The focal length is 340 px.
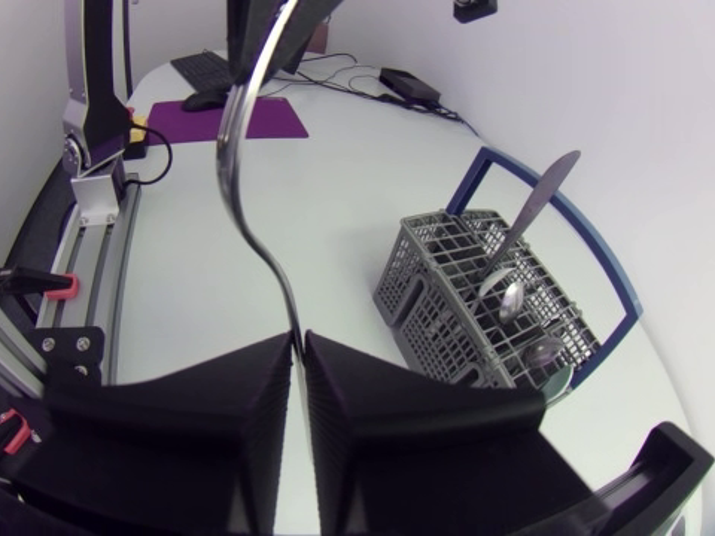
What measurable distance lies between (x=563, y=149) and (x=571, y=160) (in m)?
0.626

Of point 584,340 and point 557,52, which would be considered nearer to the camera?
point 584,340

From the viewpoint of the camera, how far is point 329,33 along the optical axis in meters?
1.840

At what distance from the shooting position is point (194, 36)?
1.896 m

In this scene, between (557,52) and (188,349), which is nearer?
(188,349)

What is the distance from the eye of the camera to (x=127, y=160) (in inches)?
19.14

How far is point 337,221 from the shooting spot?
49.4 cm

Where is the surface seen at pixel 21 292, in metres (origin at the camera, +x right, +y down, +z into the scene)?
(-0.347, 0.033, 0.223)

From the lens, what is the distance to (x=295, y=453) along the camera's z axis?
0.265 m

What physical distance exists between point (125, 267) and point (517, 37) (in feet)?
3.420

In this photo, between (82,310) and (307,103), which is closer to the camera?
(82,310)

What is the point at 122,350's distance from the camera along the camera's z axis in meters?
0.277

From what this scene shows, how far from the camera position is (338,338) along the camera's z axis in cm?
36.0

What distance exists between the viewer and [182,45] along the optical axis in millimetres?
1912

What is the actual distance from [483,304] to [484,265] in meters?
0.055

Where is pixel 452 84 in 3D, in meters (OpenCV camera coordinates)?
(0.345, -0.612, 1.003)

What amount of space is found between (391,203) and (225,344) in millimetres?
361
